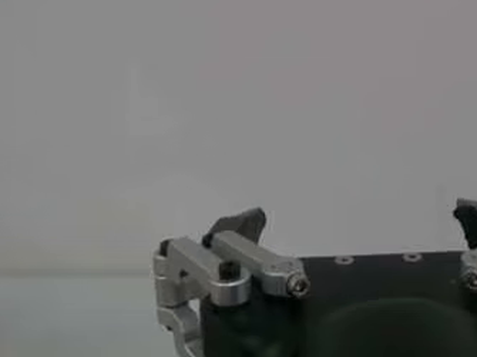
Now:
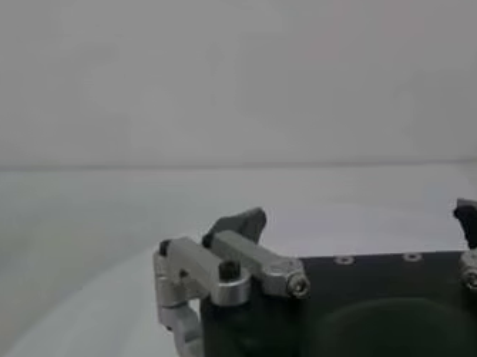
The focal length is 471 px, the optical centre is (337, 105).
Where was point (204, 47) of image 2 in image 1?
[229, 153]
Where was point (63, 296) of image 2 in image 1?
out of view
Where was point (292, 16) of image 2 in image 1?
[317, 124]
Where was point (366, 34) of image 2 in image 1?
[392, 143]
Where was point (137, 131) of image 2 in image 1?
[160, 234]
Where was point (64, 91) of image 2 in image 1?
[90, 194]
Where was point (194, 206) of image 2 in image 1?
hidden
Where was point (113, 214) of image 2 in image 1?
[132, 335]
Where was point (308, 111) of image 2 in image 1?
[332, 218]
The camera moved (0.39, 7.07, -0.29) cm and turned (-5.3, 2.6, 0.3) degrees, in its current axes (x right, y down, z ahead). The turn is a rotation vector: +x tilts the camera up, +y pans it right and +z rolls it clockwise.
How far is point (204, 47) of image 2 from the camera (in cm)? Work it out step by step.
In image 1: (229, 153)
Lens distortion: small
Without the rotation = (229, 153) rotated by (5.3, -2.6, -0.3) degrees = (207, 110)
Parallax in y = 110 - 47 = 63 px
Pixels from centre = 110 - 105 = 5 px
Depth = (focal length × move down - pixels from centre × move ahead) / parallax = (471 × 7.07 - 5 × (-0.29)) / 63 = (3329.97 - (-1.45)) / 63 = 3331.42 / 63 = 52.9 cm
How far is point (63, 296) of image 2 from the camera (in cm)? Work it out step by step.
In image 1: out of view, so can't triangulate
Estimated depth ≈ 32.5 cm
